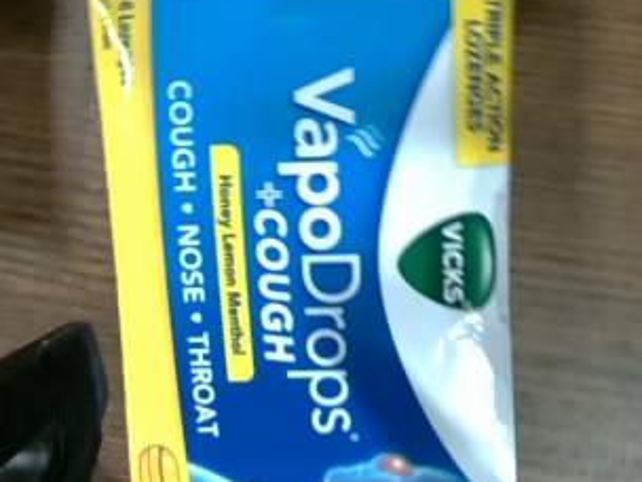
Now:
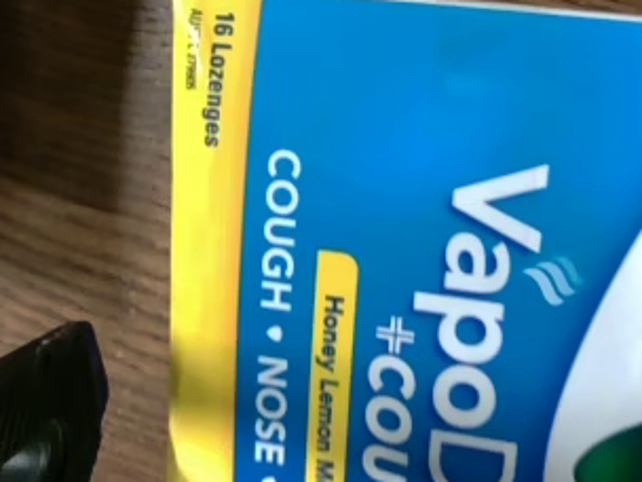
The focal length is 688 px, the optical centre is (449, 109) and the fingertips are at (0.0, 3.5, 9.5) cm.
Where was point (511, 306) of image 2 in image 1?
[342, 162]
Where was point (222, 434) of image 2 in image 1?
[158, 288]
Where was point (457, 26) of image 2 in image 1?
out of view
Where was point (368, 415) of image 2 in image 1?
[258, 253]
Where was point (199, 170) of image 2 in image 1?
[119, 103]
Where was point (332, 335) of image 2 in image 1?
[226, 202]
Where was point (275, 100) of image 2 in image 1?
[168, 48]
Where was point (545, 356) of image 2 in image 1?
[368, 191]
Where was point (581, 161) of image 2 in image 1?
[369, 61]
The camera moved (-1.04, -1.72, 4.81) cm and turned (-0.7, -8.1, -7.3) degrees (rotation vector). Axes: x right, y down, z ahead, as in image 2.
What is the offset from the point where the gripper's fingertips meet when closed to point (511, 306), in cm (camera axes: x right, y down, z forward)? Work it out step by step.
Same point in image 1: (342, 162)
Lens distortion: small
Corrected for the turn = (342, 162) rotated by (0.7, 8.1, 7.3) degrees = (435, 145)
Shift in y = 145 − 306 = -161 px
Pixels from centre = 145 − 109 = 36 px
Depth = (focal length × move down − pixels from centre × move ahead) ÷ shift = (688 × (-1.72) − 36 × 4.81) ÷ (-161) = (-1183.36 − 173.16) ÷ (-161) = -1356.52 ÷ (-161) = 8.4 cm
Right of the camera = (x − centre x) × depth ÷ focal length = (511 − 449) × 8.4 ÷ 688 = 0.8 cm
Down from the camera = (y − centre y) × depth ÷ focal length = (306 − 109) × 8.4 ÷ 688 = 2.4 cm
Offset = (right, down, depth) − fingertips = (0.8, 2.4, 8.4) − (0.0, 3.5, 9.5) = (0.8, -1.1, -1.1) cm
Would closing now pinch that exact spot? maybe
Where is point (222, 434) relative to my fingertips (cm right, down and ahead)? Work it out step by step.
Same point in image 1: (158, 288)
Lens distortion: small
Corrected for the turn = (158, 288) rotated by (0.7, 8.1, 7.3) degrees = (249, 240)
Shift in y = 240 − 434 = -194 px
Pixels from centre = 240 − 109 = 131 px
Depth = (focal length × move down − pixels from centre × move ahead) ÷ shift = (688 × (-1.72) − 131 × 4.81) ÷ (-194) = (-1183.36 − 630.11) ÷ (-194) = -1813.47 ÷ (-194) = 9.3 cm
Right of the camera = (x − centre x) × depth ÷ focal length = (222 − 449) × 9.3 ÷ 688 = -3.1 cm
Down from the camera = (y − centre y) × depth ÷ focal length = (434 − 109) × 9.3 ÷ 688 = 4.4 cm
Offset = (right, down, depth) − fingertips = (-3.1, 4.4, 9.3) − (0.0, 3.5, 9.5) = (-3.1, 0.9, -0.2) cm
Would closing now pinch that exact spot? maybe
